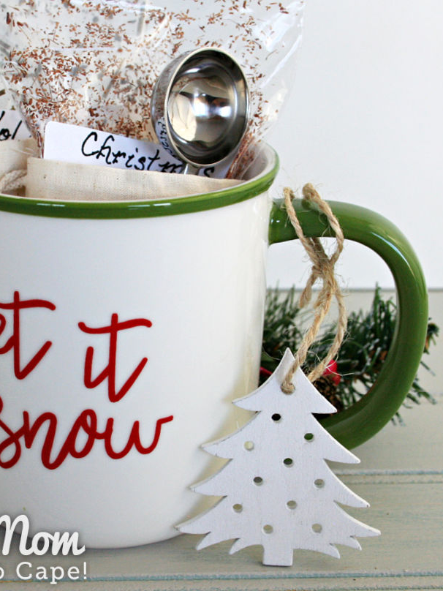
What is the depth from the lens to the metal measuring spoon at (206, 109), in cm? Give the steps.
Edge pixels: (199, 48), (199, 170)
Real size parallel to the image plane ~ 3.4 cm
Size in the image = 170 - 48 = 122 px
Focal length ~ 1390 px
Distance from the camera = focal length * real size / size in the image = 1390 * 3.4 / 122 = 38.7 cm
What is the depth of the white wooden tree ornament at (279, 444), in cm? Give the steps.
Edge pixels: (287, 349), (287, 567)
Real size parallel to the image plane ~ 5.8 cm
Size in the image = 567 - 349 = 218 px
Distance from the camera = focal length * real size / size in the image = 1390 * 5.8 / 218 = 37.0 cm
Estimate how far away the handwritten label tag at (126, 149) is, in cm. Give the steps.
Edge pixels: (43, 140), (229, 166)
Real size parallel to the image plane ~ 5.1 cm
Size in the image = sqrt((229 - 43)**2 + (166 - 140)**2) = 188 px
Distance from the camera = focal length * real size / size in the image = 1390 * 5.1 / 188 = 37.7 cm
